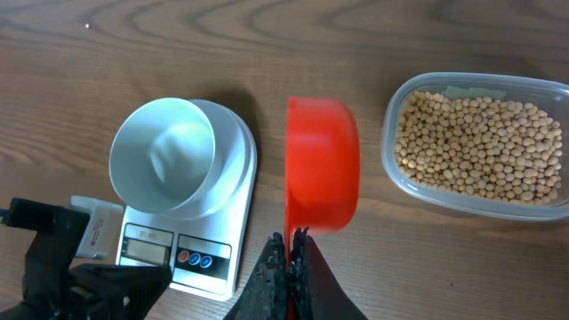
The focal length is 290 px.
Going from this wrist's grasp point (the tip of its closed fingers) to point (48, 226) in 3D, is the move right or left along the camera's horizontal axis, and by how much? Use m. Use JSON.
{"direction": "left", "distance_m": 0.168}

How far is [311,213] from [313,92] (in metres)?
0.280

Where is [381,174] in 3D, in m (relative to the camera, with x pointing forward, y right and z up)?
(0.321, 0.111, -0.018)

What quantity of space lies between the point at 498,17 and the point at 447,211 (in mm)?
237

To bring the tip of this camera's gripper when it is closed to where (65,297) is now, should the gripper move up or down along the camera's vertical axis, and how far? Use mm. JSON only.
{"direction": "down", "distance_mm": 63}

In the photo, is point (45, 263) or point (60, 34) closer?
point (45, 263)

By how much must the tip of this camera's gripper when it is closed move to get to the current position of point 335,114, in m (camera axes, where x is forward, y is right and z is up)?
(0.016, 0.021, 0.052)

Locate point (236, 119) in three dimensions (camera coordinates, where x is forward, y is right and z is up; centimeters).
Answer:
(33.2, -5.3, 4.5)

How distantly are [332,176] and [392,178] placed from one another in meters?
0.169

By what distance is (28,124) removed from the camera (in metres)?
0.447

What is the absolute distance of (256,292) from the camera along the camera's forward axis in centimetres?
6.7

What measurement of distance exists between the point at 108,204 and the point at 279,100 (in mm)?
225

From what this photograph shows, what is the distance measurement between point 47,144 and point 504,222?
59.9cm

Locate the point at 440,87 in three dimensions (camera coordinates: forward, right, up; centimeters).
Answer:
(26.7, 14.8, 6.6)

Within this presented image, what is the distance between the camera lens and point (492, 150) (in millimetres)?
253

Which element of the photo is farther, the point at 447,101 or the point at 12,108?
the point at 12,108

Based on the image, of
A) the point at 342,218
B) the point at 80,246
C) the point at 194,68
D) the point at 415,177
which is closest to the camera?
the point at 342,218

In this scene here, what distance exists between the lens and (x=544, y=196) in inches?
9.38

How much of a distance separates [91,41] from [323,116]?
0.508 m

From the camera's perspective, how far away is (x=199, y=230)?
326mm

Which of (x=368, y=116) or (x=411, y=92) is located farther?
(x=368, y=116)

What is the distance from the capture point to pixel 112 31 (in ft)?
1.496

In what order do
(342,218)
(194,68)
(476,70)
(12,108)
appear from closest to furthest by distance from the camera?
1. (342,218)
2. (476,70)
3. (194,68)
4. (12,108)

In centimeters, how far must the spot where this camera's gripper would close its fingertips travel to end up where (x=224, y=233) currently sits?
23.9

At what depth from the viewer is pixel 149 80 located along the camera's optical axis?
1.370ft

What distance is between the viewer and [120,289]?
21.5 cm

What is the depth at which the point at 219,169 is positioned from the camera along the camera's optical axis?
11.94 inches
